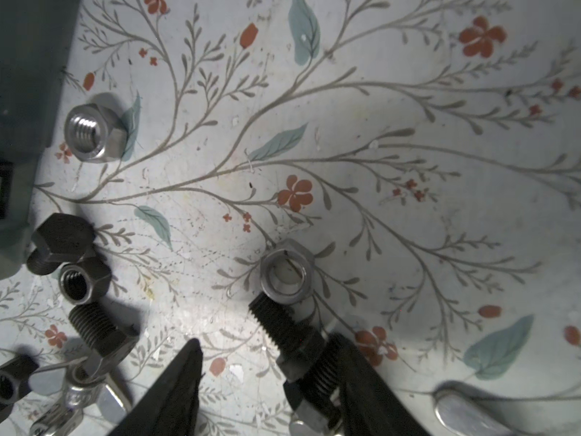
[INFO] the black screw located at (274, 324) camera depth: 10.7 centimeters.
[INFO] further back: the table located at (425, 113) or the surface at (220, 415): The surface at (220, 415).
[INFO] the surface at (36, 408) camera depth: 14.4 centimeters.
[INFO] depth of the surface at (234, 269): 12.0 centimeters.
